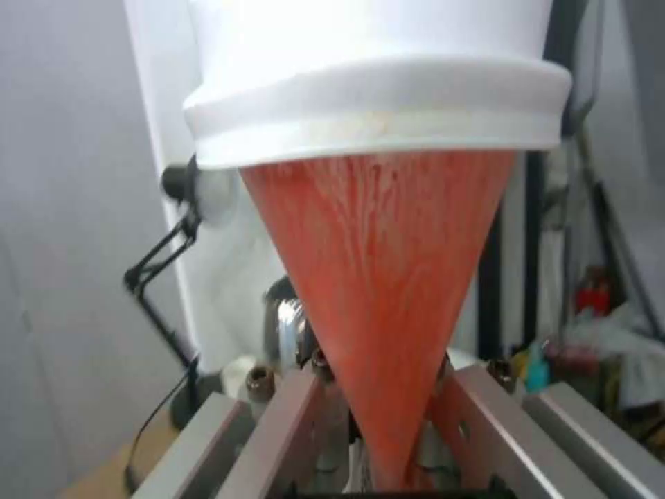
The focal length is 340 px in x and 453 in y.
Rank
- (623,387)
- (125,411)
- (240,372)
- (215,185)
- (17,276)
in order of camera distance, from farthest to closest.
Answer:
(623,387), (125,411), (17,276), (240,372), (215,185)

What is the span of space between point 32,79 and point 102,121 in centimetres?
14.8

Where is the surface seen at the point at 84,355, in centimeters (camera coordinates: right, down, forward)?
(-74.0, 23.1, 99.9)

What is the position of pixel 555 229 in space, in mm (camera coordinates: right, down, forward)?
(909, -71, 1364)

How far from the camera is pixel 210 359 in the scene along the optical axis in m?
1.149

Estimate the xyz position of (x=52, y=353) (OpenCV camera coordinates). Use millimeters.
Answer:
(-796, 214, 953)

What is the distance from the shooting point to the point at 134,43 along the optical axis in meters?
0.913

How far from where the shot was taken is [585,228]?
7.171 feet

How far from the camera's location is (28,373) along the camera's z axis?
92.7 cm

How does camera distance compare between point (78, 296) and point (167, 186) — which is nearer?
point (167, 186)

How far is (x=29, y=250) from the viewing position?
88.0cm

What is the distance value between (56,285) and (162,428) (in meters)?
0.478

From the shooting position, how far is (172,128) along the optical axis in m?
0.922

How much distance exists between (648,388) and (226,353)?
1724 mm

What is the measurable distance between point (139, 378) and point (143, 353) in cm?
6.3

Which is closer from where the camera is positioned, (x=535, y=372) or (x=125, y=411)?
(x=535, y=372)

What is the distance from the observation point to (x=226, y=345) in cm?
105.2

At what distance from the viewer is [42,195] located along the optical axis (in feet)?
2.853

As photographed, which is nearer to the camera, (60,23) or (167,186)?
(167,186)

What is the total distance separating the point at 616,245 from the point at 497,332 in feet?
6.324

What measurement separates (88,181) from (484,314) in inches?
40.32

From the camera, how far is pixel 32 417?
94.8 centimetres

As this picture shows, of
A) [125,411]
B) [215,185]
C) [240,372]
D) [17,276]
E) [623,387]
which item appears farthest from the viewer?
[623,387]
